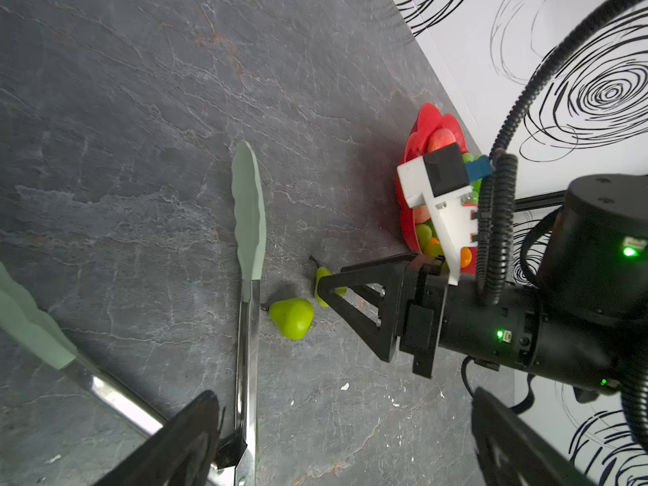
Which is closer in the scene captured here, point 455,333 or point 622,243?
point 622,243

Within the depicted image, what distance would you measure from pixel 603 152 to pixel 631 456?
630 mm

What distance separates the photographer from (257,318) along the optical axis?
0.198 meters

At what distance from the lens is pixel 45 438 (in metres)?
0.142

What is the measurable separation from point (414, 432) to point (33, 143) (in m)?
0.435

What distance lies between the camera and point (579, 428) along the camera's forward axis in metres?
0.578

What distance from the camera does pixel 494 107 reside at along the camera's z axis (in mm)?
576

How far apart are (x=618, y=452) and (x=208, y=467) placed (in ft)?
2.861

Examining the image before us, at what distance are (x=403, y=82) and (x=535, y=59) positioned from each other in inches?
11.45

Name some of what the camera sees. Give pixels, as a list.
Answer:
- red fruit bowl (423, 122)

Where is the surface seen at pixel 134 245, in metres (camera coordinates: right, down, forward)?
(-0.113, 0.002, 0.174)

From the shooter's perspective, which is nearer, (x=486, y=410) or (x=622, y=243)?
(x=486, y=410)

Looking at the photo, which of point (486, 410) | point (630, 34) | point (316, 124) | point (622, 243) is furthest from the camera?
point (630, 34)

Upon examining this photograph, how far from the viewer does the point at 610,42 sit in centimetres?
42.5

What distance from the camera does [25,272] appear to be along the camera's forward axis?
145mm

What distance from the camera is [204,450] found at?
8.8 centimetres

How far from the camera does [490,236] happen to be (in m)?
0.141

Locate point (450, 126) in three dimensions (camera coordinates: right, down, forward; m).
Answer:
(0.195, -0.166, 0.402)
